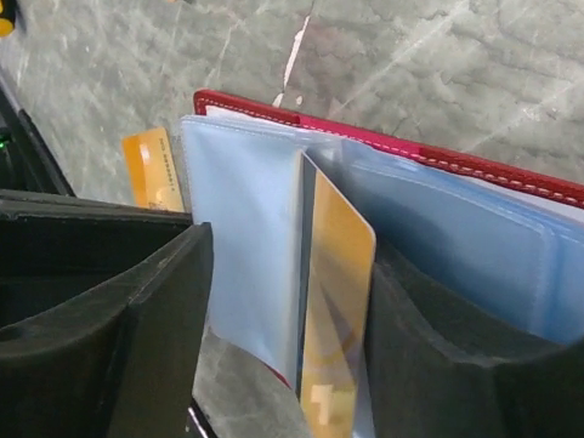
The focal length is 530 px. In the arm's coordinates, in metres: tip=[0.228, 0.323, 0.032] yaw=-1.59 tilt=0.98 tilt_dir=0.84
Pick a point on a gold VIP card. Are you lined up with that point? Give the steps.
Gold VIP card: pixel (338, 235)
Spot straight below the gripper: (301, 231)
Offset right in the image ≈ 0.020 m
Offset up in the image ≈ 0.006 m
Image right, in the arm's axes = (cos(yaw), sin(yaw)) = (cos(-1.59), sin(-1.59)) = (-0.019, -1.000)
Image up, in the arm's axes = (-sin(yaw), cos(yaw)) = (1.000, -0.019)
Move = offset right × image right + offset up × image up = 0.020 × (-0.019, -1.000) + 0.006 × (1.000, -0.019) = (0.006, -0.020) m
Target = tip + move = (0.228, 0.323) + (0.006, -0.020) = (0.234, 0.303) m
Distance to move = √(0.006² + (-0.020)²) = 0.021 m
Lined up (within 0.02 m)? 0.021 ≥ 0.02, so no
